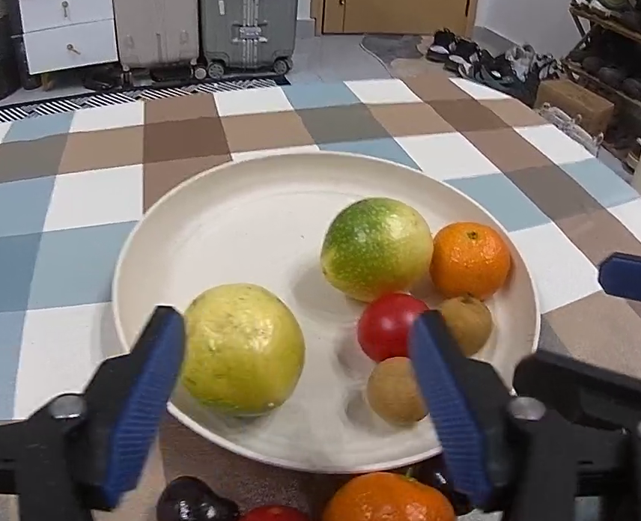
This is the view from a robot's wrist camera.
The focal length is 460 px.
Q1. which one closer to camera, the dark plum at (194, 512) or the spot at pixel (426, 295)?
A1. The dark plum at (194, 512)

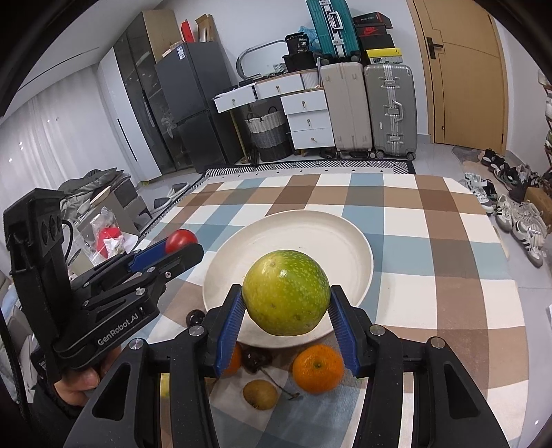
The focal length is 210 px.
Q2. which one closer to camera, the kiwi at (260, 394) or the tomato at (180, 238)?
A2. The kiwi

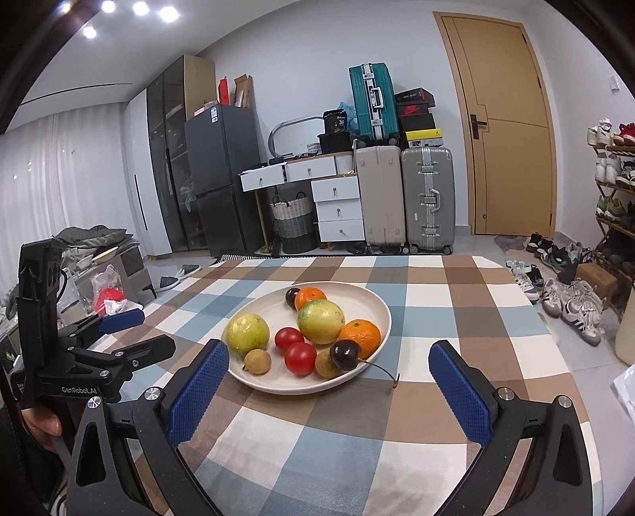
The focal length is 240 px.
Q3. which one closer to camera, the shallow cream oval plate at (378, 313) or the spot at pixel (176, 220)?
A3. The shallow cream oval plate at (378, 313)

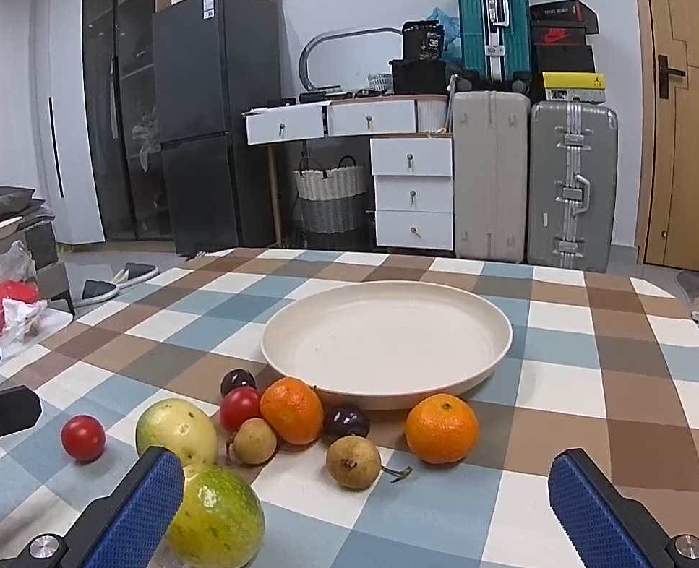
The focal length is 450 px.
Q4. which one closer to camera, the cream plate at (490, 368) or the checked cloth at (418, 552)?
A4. The checked cloth

